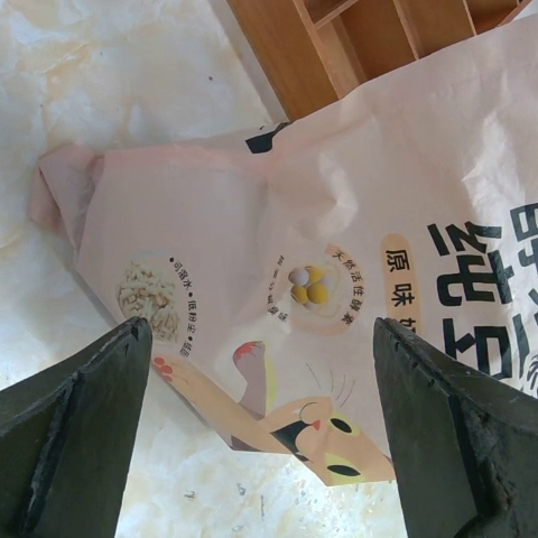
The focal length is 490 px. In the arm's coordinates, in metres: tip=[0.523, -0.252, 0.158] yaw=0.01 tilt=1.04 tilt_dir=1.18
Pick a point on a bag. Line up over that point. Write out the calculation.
Bag: pixel (489, 202)
Going straight down, the gripper lands at: (186, 321)
Gap right in the picture ~ 0.065 m
Gap up in the picture ~ 0.041 m
Picture right, in the arm's axes = (cos(yaw), sin(yaw)) = (cos(0.01), sin(0.01)) = (1.000, 0.010)
Picture up, in the arm's axes = (-sin(yaw), cos(yaw)) = (-0.010, 1.000)
Move = gap right * picture right + gap up * picture up = 0.065 * (1.000, 0.010) + 0.041 * (-0.010, 1.000) = (0.065, 0.042) m
Target = tip + move = (0.523, -0.252) + (0.065, 0.042) = (0.588, -0.210) m
Distance to move = sqrt(0.065**2 + 0.042**2) = 0.077 m
Lined up before the move (within 0.02 m)? 0.077 >= 0.02, so no
